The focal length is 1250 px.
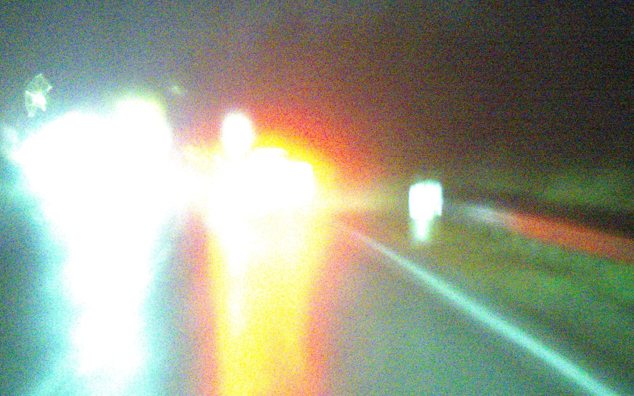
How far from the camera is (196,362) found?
976 cm

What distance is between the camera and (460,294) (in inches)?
572

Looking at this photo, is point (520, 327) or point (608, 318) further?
point (608, 318)

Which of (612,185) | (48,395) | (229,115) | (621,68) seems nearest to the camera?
(48,395)

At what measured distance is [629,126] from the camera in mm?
28103

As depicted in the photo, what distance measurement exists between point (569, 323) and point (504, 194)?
23.7m

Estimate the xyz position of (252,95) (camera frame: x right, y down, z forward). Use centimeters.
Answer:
(-401, -633, 7798)

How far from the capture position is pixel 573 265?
18.9m

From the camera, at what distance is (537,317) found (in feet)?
41.8

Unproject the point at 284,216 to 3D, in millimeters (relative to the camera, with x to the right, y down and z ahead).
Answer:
(-727, 416, 28306)

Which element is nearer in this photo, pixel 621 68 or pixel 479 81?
pixel 621 68

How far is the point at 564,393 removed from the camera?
27.7ft

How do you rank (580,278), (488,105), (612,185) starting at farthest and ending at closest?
(488,105)
(612,185)
(580,278)

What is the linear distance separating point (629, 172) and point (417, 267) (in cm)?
1010

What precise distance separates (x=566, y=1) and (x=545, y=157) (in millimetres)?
7310

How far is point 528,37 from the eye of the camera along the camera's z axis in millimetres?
34458

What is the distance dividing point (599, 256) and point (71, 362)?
1188cm

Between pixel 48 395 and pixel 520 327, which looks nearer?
pixel 48 395

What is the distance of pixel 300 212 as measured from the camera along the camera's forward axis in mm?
28279

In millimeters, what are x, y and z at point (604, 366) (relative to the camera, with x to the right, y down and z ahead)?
(2116, 1231, 9225)

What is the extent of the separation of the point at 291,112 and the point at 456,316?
6619cm

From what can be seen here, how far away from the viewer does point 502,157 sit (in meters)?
40.2

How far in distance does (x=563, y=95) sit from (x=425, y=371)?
2727 cm
